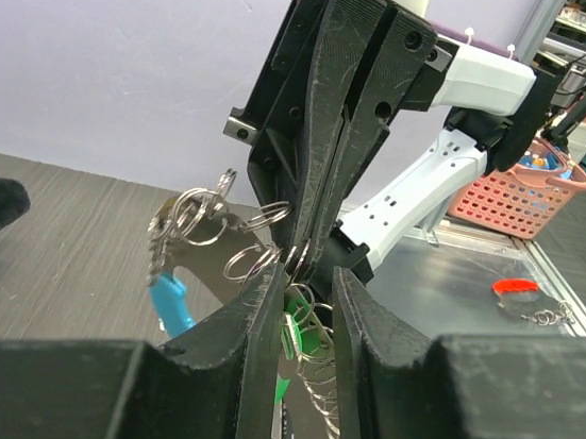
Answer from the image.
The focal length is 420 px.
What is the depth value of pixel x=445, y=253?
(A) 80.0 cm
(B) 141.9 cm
(A) 80.0 cm
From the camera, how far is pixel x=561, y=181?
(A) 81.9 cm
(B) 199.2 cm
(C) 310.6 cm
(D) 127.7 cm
(A) 81.9 cm
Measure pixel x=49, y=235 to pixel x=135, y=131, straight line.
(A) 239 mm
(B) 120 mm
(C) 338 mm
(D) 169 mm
(A) 239 mm
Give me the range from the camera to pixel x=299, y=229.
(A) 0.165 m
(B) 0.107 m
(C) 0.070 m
(A) 0.165 m
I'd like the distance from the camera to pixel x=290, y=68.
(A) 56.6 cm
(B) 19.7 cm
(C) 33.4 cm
(B) 19.7 cm
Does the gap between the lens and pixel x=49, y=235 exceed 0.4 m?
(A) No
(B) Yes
(B) Yes
